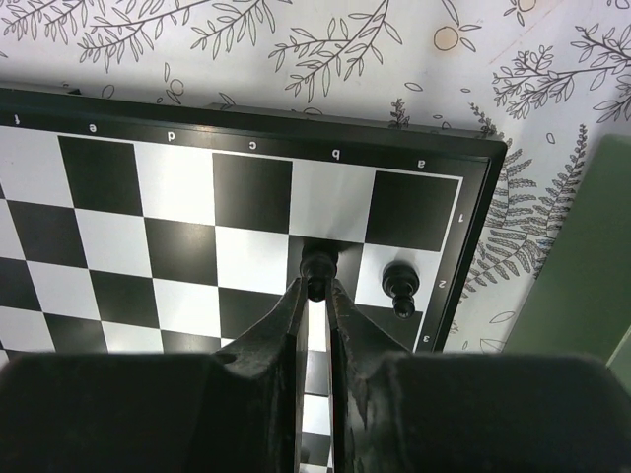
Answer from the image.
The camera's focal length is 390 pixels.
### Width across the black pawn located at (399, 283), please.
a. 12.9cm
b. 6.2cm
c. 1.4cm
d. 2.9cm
c.

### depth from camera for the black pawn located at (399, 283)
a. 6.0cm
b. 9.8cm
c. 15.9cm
c.

